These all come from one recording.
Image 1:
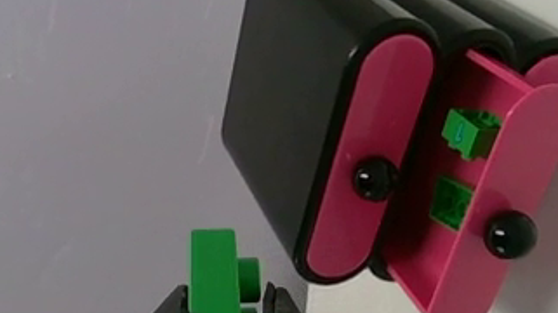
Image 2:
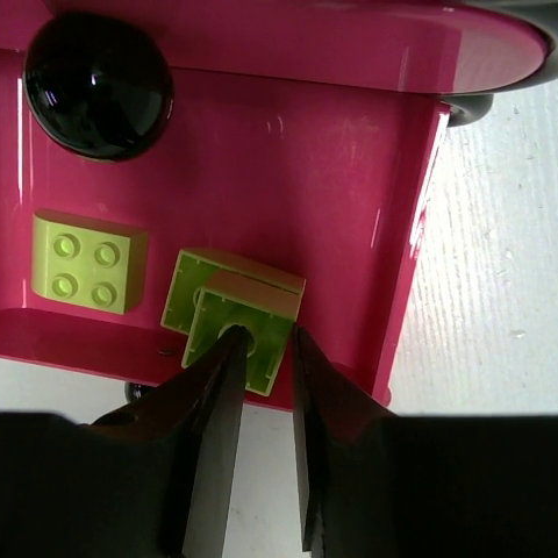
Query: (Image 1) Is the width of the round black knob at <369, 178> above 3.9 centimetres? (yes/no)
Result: no
